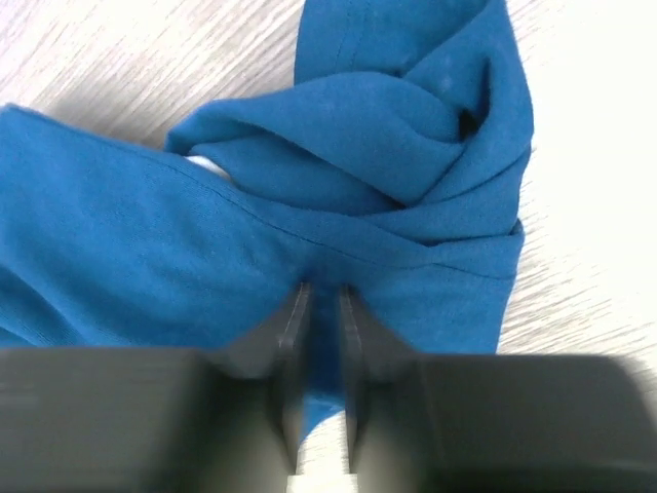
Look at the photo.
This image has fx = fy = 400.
to reach the blue cloth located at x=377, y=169 do the jaws go right?
Answer: yep
Along the approach axis, how far is the blue cloth ahead of the jaws in millimeters? Leave out the unit.
Answer: 19
